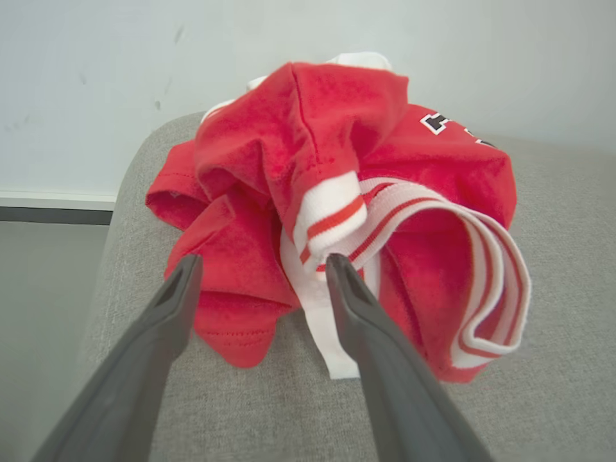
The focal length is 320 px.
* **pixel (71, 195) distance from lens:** 496 millimetres
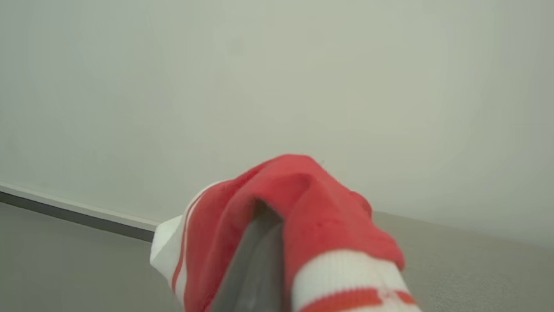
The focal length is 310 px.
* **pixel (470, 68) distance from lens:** 539 millimetres
